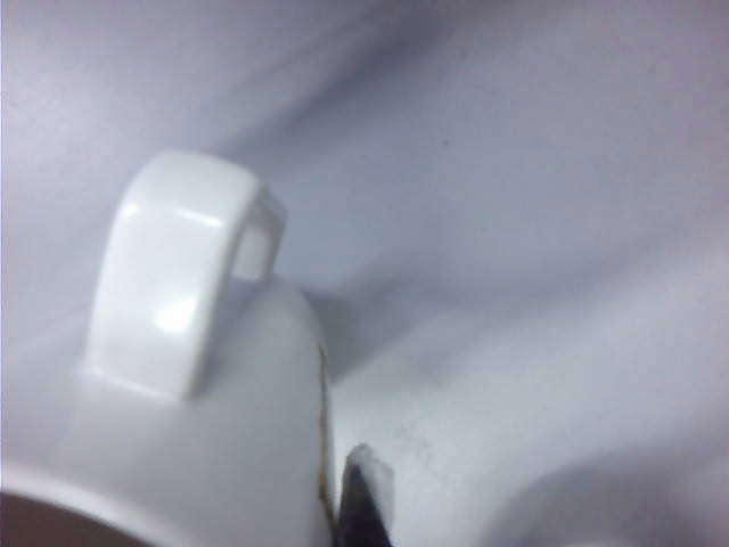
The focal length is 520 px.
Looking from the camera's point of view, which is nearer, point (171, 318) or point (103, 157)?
point (171, 318)

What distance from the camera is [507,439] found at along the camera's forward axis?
187 mm

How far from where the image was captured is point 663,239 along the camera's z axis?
0.601 ft

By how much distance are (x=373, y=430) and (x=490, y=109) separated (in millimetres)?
123

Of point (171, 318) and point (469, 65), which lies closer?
point (171, 318)

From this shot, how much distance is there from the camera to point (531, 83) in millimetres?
184

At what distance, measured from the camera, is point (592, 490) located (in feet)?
0.608

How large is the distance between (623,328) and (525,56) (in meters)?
0.102

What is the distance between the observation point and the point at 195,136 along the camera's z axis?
191 millimetres

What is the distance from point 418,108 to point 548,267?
7.3cm

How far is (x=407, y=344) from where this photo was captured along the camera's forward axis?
0.188 meters

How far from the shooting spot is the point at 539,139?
0.185m

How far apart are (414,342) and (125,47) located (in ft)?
0.496

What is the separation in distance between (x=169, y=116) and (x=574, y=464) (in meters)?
0.193

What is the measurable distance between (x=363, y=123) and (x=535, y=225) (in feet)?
0.235

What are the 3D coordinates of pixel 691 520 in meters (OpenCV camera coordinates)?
(0.114, 0.088, 0.184)

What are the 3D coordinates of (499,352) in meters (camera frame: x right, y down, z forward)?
(0.046, 0.029, 0.186)

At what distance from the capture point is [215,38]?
7.46 inches

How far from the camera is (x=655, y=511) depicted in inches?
7.26

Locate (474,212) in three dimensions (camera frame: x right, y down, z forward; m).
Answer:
(0.037, -0.021, 0.186)

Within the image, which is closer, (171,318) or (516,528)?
(171,318)
